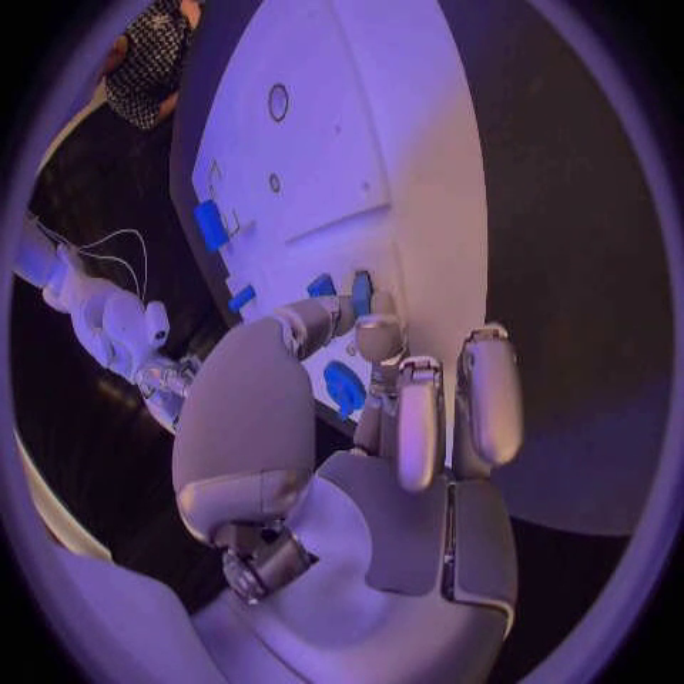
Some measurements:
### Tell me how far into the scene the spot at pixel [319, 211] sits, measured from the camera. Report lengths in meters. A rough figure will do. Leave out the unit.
0.12

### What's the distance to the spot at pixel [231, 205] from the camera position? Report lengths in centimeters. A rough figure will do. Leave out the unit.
17

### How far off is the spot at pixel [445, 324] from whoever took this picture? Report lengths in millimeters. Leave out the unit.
118

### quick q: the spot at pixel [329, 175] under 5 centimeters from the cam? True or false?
false

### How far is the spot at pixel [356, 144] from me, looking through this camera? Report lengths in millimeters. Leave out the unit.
85

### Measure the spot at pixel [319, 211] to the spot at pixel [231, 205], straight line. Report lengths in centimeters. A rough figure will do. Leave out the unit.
12

